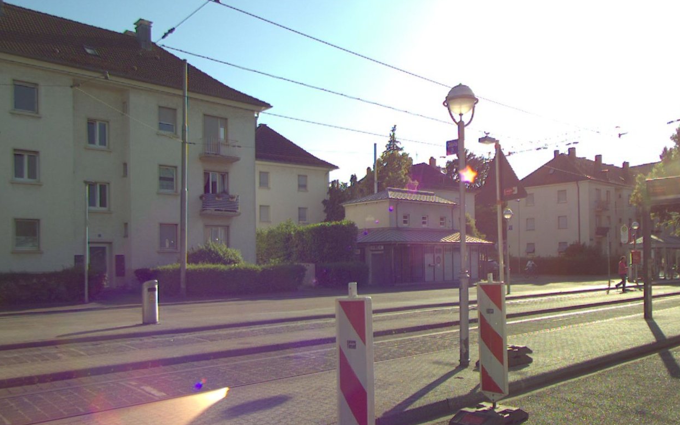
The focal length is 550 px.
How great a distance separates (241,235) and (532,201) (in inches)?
1796

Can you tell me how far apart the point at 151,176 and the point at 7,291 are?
9492mm

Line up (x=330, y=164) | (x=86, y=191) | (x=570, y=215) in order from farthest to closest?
(x=570, y=215)
(x=330, y=164)
(x=86, y=191)

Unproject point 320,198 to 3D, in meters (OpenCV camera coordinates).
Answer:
(-1.86, -1.20, 51.85)

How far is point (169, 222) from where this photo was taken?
2801 centimetres

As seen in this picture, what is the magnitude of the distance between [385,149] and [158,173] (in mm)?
46868

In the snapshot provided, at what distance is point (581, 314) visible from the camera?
1491cm

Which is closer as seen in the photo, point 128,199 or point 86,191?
point 86,191

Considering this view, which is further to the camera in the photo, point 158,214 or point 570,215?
point 570,215

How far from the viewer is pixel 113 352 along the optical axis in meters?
8.90

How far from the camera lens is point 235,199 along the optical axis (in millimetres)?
29678

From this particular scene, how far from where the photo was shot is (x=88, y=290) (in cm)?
2127

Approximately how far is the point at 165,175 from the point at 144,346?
62.6ft

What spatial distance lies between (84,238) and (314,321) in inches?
641

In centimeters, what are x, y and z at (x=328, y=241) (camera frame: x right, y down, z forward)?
(-66, 164, 3147)

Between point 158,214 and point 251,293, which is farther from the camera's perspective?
point 158,214

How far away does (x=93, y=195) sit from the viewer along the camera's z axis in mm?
26188

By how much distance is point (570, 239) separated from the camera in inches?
2446

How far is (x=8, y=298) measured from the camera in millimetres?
19396

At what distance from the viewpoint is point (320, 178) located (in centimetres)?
5206

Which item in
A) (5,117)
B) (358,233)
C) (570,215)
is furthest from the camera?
(570,215)

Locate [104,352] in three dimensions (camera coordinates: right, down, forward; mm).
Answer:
(-4237, 2423, 9645)

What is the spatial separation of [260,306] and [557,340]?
452 inches
